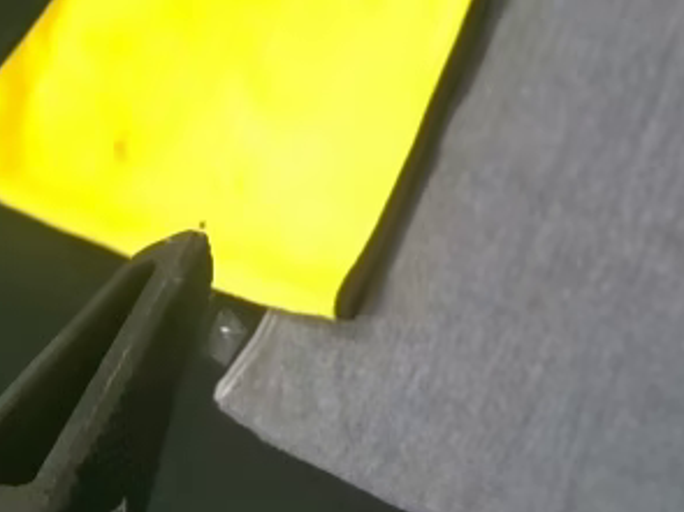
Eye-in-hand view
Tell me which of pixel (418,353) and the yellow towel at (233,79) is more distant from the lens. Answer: the yellow towel at (233,79)
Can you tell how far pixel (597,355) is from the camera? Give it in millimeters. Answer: 351 millimeters
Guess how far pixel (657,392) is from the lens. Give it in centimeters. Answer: 33.7 centimeters
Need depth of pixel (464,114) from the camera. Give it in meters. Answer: 0.415 meters
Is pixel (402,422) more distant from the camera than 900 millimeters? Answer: no
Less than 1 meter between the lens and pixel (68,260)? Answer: yes
